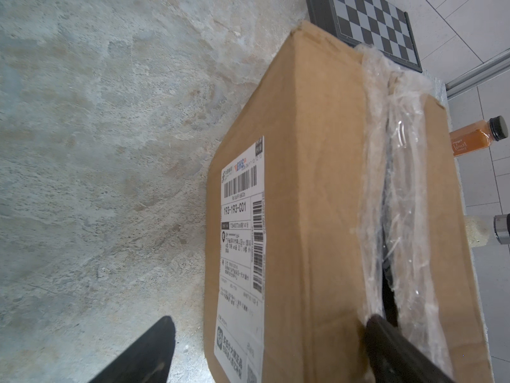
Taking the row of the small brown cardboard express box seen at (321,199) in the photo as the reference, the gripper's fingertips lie below it.
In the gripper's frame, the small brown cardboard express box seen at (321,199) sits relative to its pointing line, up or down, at 0.05 m up.
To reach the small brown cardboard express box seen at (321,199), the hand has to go right.
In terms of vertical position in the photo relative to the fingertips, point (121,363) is further down.
